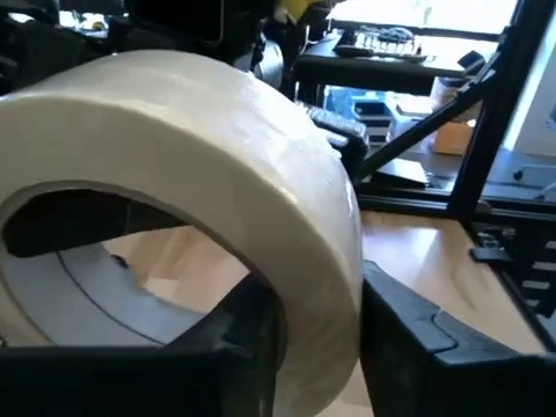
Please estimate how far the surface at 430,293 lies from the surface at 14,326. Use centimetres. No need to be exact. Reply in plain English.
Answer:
I get 45 centimeters.
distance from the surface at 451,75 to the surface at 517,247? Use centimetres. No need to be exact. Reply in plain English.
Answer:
They're about 39 centimeters apart.
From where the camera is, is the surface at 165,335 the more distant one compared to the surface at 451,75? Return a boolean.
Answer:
False
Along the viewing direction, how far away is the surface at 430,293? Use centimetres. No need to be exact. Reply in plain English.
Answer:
The surface at 430,293 sits about 47 centimeters away.
